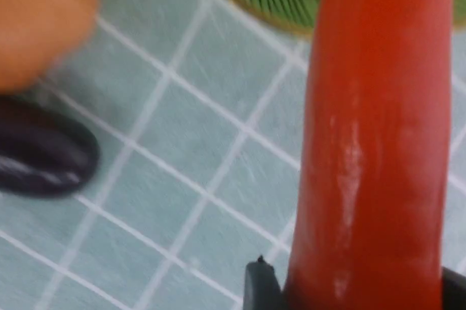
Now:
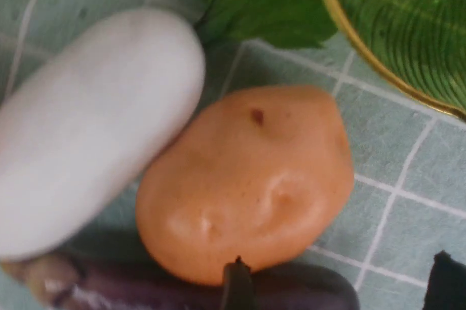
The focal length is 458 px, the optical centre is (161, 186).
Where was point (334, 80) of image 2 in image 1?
out of view
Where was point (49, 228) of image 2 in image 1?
out of view
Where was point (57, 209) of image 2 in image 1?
out of view
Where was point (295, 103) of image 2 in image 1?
out of view
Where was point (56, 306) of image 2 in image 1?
out of view
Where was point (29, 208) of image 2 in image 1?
out of view
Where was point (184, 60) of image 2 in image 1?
out of view
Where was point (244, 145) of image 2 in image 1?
out of view
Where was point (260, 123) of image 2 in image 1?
out of view
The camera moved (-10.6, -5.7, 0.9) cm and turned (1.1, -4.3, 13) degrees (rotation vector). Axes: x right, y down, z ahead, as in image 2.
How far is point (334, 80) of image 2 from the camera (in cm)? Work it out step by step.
In image 1: out of view, so can't triangulate
Depth ≈ 22.0 cm
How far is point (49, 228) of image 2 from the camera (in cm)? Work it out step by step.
In image 1: out of view, so can't triangulate
Depth ≈ 19.4 cm
